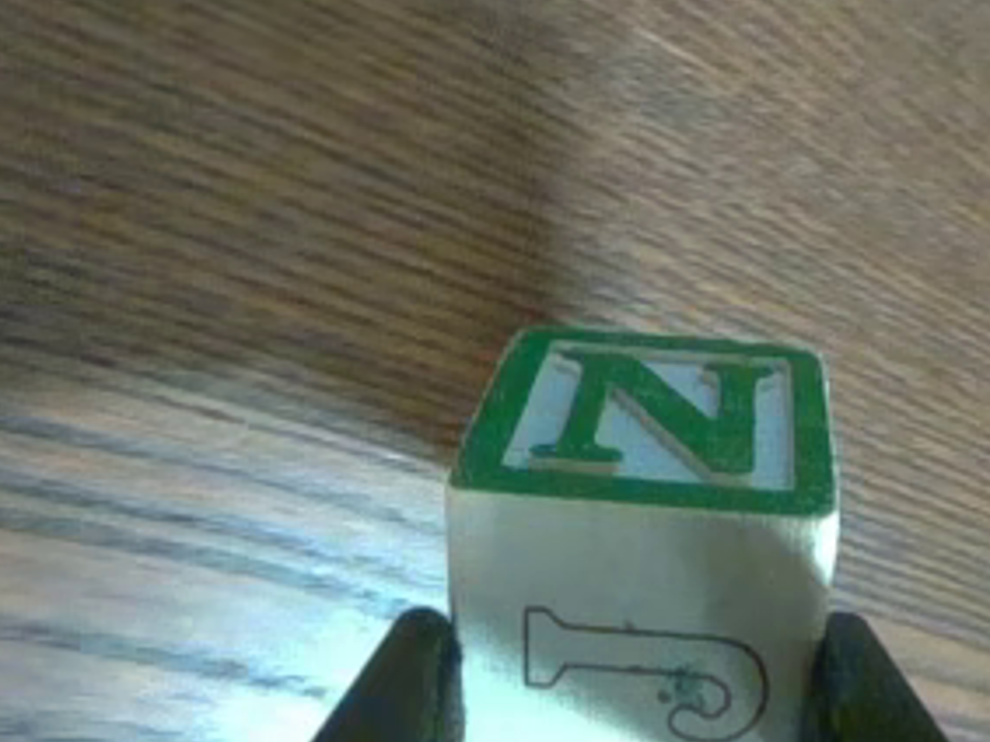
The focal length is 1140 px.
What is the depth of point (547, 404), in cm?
9.9
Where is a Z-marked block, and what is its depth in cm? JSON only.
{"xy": [645, 474], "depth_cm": 9.0}
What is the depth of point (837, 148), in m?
0.147
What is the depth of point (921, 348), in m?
0.164
